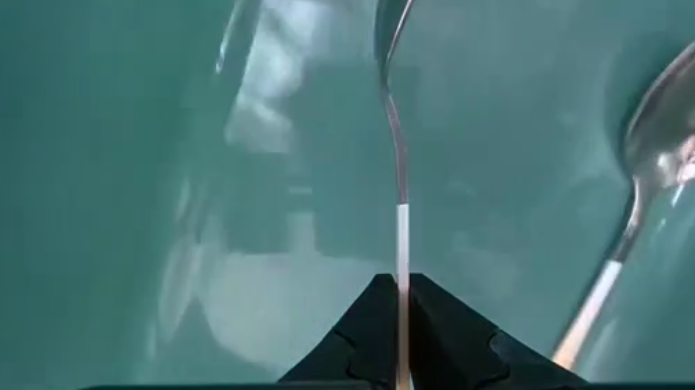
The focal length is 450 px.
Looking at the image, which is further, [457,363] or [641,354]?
[641,354]

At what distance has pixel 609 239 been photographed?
137 mm

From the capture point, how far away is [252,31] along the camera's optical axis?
0.470 ft

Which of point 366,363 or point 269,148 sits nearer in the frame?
point 366,363

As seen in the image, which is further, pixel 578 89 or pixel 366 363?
pixel 578 89

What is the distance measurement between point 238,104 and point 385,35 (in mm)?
52

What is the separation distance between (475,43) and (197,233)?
10.9 cm

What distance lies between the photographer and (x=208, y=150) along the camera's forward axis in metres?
0.148

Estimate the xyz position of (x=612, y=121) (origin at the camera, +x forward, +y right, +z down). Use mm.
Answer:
(131, 79, -22)

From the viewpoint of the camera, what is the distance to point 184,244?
154 mm

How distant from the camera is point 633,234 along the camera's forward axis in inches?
5.33

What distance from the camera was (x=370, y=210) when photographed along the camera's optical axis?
5.88 inches

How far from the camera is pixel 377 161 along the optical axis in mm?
146

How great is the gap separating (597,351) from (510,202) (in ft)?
0.190

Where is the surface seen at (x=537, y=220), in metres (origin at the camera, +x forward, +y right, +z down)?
(0.140, 0.061, 0.008)

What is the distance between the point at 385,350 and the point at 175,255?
0.356 feet

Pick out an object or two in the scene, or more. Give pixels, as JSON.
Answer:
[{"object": "orange-handled spoon", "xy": [399, 227]}]

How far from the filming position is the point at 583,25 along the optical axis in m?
0.129
